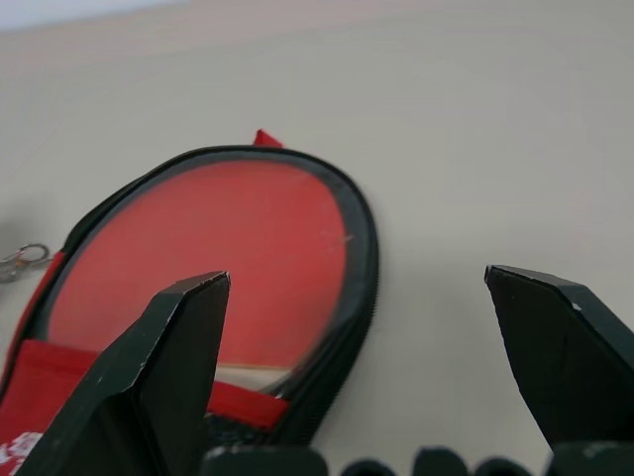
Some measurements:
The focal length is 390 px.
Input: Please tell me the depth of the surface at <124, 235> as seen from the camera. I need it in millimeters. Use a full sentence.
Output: In camera coordinates, the surface at <124, 235> has a depth of 214 mm.
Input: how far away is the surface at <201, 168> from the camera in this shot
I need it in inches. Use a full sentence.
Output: From where the picture was taken, the surface at <201, 168> is about 9.3 in away.
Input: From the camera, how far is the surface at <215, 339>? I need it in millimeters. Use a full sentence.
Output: Looking through the camera, the surface at <215, 339> is about 90 mm away.
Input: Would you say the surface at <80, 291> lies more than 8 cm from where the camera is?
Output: yes
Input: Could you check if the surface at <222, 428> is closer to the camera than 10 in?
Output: yes
